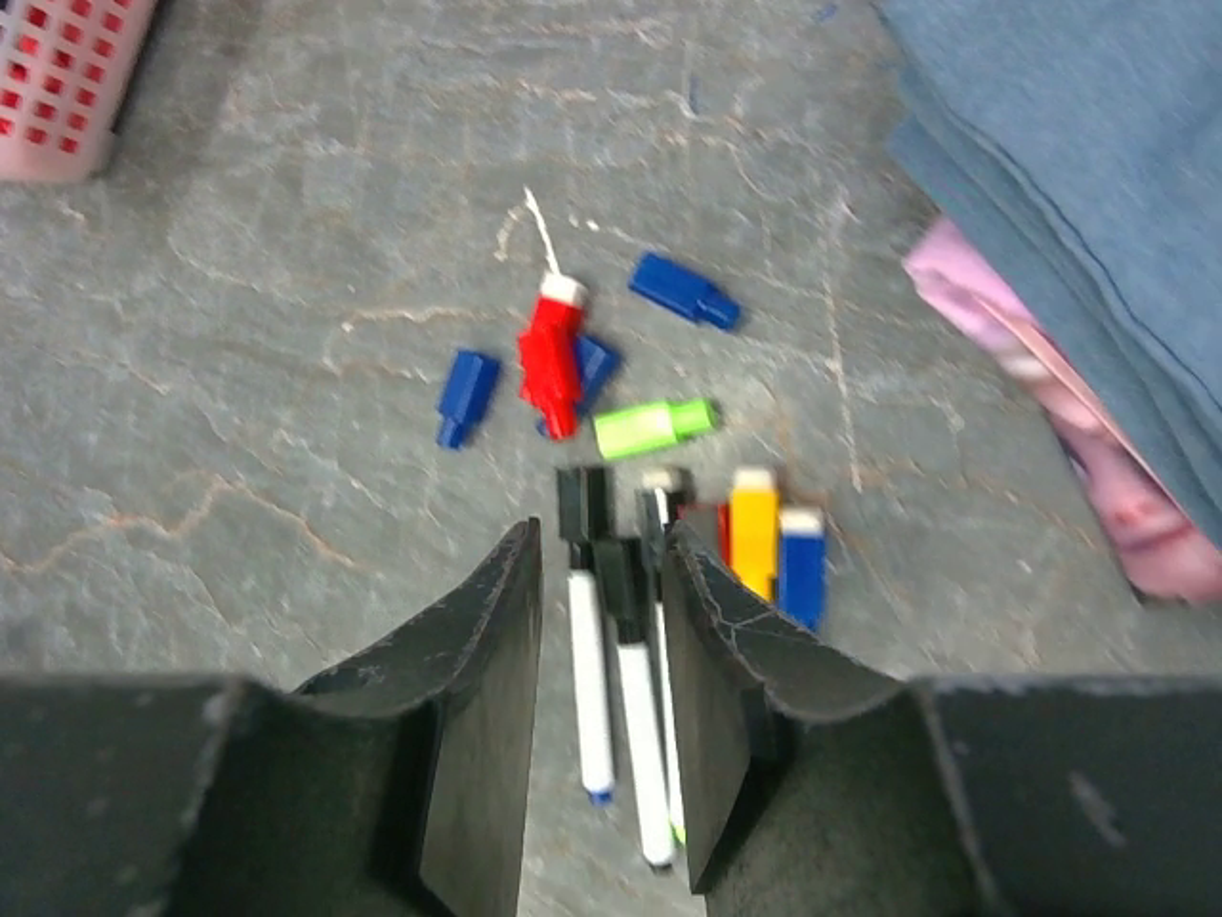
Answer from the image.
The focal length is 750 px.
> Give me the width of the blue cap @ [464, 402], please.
0.015 m
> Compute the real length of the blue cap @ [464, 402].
0.033 m
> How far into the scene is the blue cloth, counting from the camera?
0.157 m
